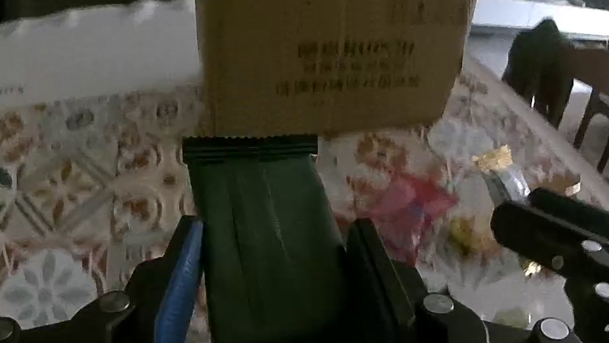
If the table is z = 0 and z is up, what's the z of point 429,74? 5.9 cm
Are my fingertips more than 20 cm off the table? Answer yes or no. no
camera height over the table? 22.4 cm
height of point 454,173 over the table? 0.0 cm
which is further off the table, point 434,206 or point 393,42 point 393,42
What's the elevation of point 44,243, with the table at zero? 0.0 cm
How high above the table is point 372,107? 2.7 cm
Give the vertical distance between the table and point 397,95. 3.9 cm
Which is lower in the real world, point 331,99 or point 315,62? point 331,99
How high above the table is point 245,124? 2.3 cm
